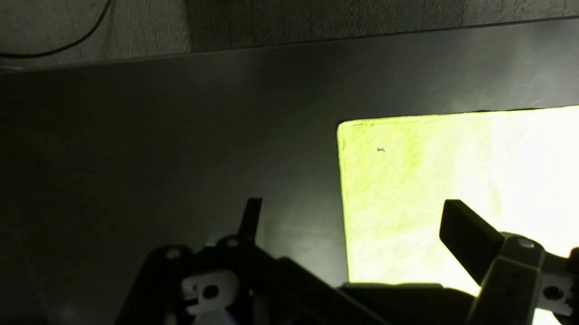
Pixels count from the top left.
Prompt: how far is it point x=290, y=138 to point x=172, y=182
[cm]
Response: 14.6cm

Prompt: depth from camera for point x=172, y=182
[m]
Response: 0.383m

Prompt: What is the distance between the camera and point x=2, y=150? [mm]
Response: 373mm

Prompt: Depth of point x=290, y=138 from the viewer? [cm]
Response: 36.3cm

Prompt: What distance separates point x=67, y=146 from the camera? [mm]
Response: 370mm

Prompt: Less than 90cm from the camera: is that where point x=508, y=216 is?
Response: Yes

